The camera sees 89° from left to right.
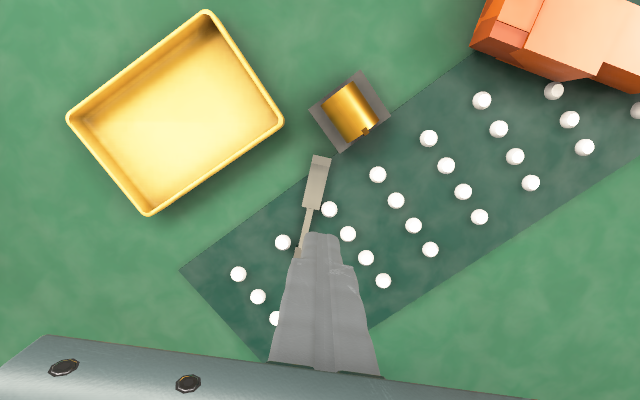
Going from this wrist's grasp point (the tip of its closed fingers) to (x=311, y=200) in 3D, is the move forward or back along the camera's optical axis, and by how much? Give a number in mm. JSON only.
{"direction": "forward", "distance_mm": 188}

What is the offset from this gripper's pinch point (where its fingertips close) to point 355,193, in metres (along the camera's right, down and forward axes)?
(0.044, -0.040, 0.193)

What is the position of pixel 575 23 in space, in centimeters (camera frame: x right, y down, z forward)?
(24.5, -16.9, 31.1)

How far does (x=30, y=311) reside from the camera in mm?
433

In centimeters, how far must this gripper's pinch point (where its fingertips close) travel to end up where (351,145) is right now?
20.8

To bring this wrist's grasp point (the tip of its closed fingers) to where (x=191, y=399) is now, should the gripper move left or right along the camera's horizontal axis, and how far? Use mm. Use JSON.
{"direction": "left", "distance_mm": 23}

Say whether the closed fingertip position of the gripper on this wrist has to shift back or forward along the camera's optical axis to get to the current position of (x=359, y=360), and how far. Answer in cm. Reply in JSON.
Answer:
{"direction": "back", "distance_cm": 11.2}

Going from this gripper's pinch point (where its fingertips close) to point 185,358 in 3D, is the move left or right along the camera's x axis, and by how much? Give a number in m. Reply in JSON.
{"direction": "left", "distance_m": 0.029}

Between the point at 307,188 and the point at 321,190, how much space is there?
17mm

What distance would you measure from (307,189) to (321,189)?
0.02 metres

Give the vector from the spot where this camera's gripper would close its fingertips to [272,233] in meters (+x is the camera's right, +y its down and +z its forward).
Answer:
(-0.059, 0.010, 0.203)

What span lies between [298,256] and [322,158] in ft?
0.42

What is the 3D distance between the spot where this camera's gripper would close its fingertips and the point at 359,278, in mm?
236

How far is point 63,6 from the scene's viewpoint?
35.1 cm

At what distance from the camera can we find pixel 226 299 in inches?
16.88

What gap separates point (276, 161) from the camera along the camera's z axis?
1.288 ft

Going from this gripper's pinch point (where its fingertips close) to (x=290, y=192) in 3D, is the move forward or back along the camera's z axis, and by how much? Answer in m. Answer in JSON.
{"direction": "forward", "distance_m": 0.192}

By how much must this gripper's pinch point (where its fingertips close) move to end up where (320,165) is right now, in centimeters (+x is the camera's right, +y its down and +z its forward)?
(0.1, -7.3, 17.9)

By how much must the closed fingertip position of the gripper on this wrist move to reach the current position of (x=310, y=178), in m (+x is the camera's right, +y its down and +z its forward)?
(-0.011, -0.058, 0.182)

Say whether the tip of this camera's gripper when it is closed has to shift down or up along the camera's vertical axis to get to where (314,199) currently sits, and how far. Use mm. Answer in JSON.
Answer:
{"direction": "up", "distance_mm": 33}
